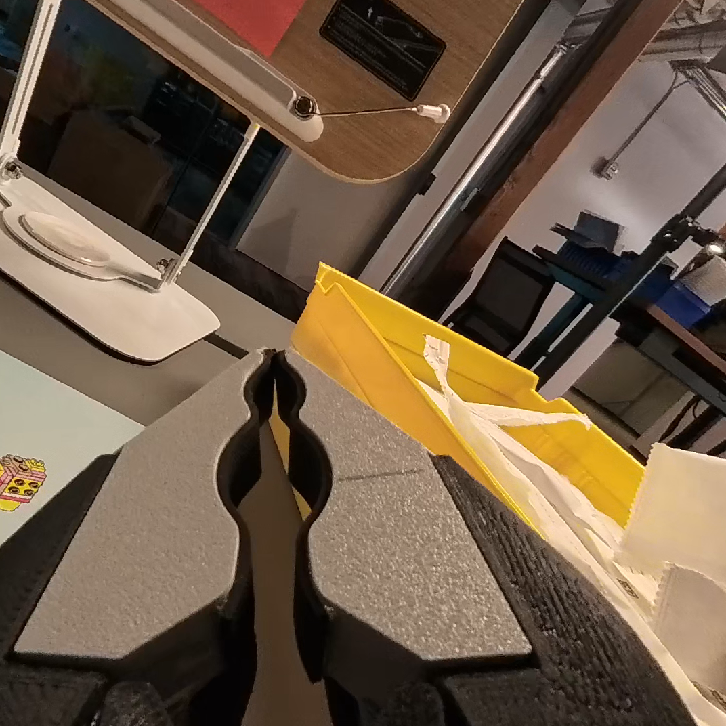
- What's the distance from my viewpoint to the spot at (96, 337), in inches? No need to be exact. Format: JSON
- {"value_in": 11}
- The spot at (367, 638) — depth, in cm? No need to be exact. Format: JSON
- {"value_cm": 7}
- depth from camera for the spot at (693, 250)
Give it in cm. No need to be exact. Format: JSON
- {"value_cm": 565}
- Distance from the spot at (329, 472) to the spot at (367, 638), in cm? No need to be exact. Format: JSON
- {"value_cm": 3}
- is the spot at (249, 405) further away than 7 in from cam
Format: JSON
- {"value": false}
